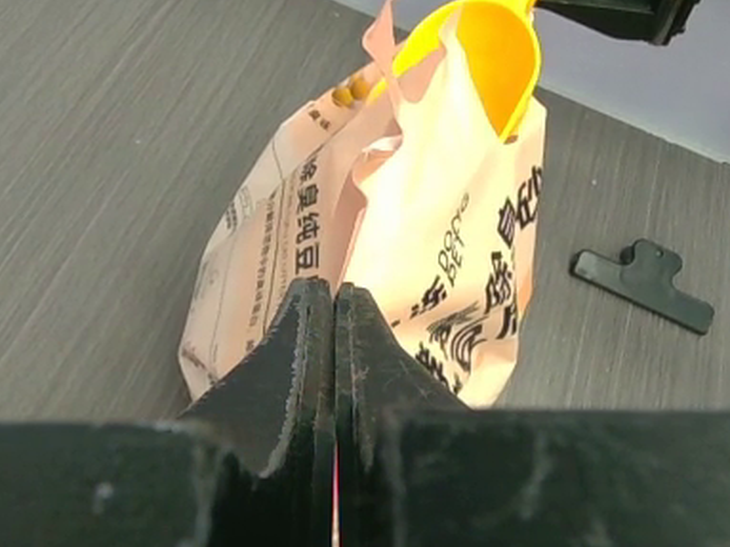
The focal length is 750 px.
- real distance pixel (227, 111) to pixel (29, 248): 16.6 centimetres
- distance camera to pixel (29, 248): 45.6 centimetres
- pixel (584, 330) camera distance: 50.7 centimetres
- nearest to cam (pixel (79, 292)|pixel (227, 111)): pixel (79, 292)
